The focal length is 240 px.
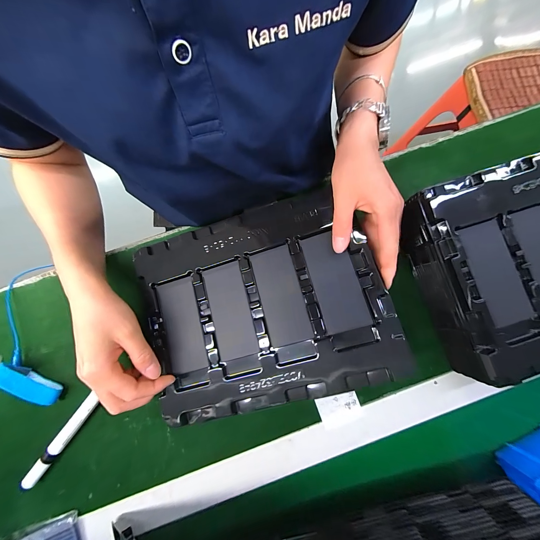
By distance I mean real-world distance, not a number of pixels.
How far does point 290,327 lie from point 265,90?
21.5cm

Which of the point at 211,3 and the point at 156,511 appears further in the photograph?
the point at 156,511

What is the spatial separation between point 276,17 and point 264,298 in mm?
230

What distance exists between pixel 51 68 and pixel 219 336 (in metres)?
0.25

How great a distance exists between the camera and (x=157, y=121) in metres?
0.18

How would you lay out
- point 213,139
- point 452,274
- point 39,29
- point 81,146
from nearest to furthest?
point 39,29
point 213,139
point 81,146
point 452,274

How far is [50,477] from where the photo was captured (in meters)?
0.28

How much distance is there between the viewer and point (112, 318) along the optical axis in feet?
0.80

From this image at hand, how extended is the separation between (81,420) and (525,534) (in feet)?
1.42

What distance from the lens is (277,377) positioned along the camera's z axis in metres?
0.25

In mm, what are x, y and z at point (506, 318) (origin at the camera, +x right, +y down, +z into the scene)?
(252, 52, 257)

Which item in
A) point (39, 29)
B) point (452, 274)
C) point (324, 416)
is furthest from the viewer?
point (324, 416)

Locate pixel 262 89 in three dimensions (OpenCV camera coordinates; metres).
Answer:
(-0.005, -0.133, 0.178)

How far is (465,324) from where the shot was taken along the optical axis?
0.26 m

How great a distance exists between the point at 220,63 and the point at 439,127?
0.95 m

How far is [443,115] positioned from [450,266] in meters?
0.84

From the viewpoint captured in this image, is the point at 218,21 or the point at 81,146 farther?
the point at 81,146

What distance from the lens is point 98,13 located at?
0.13 meters

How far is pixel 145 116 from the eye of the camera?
0.18m

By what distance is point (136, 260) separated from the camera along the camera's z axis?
1.001 ft

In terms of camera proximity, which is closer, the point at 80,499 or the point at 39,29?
the point at 39,29

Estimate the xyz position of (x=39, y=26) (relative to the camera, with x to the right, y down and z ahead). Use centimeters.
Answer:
(-12.9, -13.6, 13.5)

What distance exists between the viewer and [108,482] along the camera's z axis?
28.4cm
